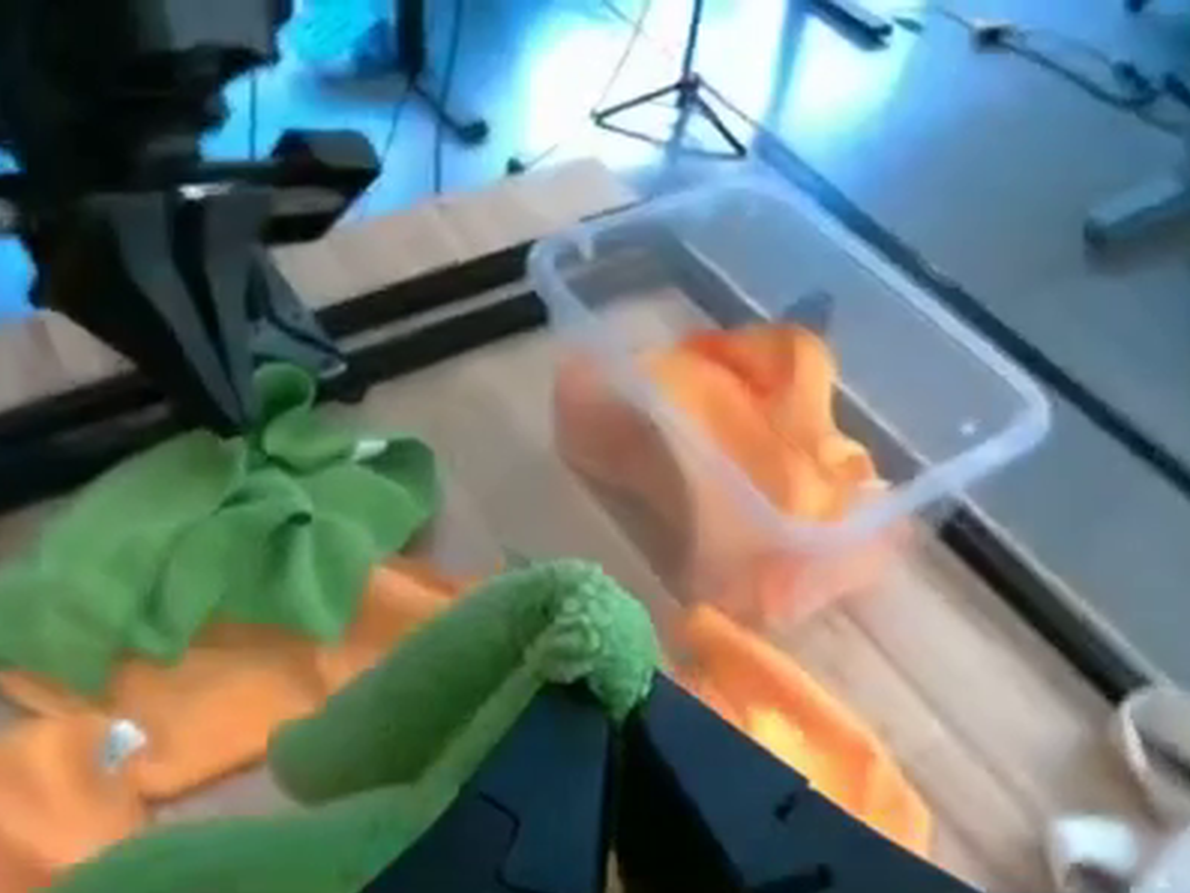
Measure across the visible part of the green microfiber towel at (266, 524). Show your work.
Real size ≈ 24.4 cm
Edges: (45, 676), (394, 437)
Apparent size = √((394 − 45)² + (676 − 437)²) = 423 px
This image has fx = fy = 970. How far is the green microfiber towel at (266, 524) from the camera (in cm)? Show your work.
Distance = focal length × real size / apparent size = 970 × 24.4 / 423 = 56.0 cm
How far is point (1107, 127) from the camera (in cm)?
276.2
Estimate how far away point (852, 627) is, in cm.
58.7
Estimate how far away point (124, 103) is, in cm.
29.3
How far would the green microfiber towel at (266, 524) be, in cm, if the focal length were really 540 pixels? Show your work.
Distance = focal length × real size / apparent size = 540 × 24.4 / 423 = 31.1 cm
